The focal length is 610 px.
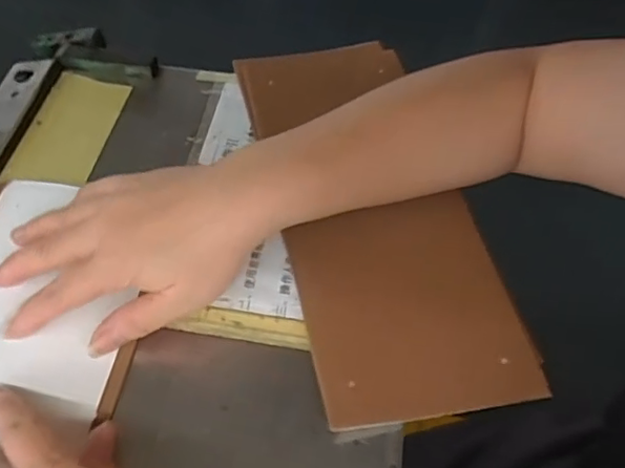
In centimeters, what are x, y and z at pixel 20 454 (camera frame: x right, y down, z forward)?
(-13.2, 10.0, 26.9)

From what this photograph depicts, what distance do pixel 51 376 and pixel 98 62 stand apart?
0.848 feet

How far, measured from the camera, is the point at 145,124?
456 mm

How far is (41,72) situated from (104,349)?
0.818 ft

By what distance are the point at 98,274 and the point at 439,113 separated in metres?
0.20

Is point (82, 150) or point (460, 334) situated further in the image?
point (82, 150)

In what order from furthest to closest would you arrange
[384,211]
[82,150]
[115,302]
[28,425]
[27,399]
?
1. [82,150]
2. [384,211]
3. [115,302]
4. [27,399]
5. [28,425]

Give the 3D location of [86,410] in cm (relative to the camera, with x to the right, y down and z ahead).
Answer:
(-11.9, 9.3, 31.5)

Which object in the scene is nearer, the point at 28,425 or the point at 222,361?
the point at 28,425

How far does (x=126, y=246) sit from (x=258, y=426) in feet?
0.39

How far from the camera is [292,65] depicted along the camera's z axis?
0.48 m

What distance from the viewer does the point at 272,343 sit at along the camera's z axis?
347 mm

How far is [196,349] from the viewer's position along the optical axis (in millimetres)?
343

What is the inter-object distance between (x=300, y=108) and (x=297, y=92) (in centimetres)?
1.6

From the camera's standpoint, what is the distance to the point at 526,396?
1.092ft

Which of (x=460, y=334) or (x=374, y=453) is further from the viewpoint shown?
(x=460, y=334)

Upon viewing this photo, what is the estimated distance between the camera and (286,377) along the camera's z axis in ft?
1.10

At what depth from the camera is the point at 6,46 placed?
1.58 m

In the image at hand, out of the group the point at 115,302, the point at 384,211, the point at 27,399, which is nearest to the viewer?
the point at 27,399

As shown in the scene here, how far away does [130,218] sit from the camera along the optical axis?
1.063 ft

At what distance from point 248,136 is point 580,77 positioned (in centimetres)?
21.8

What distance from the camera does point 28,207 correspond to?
0.39 metres

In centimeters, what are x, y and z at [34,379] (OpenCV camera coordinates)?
(-15.2, 8.0, 32.6)
